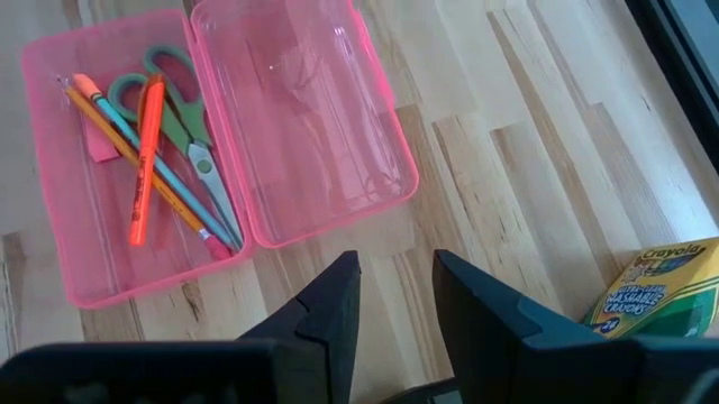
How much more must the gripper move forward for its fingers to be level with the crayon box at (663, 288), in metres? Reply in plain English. The approach-axis offset between the TCP and the crayon box at (663, 288) is 0.109 m.
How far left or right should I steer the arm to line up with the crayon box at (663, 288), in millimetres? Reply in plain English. For the fingers to line up with the crayon box at (663, 288), the hand should shift 189 mm to the right.
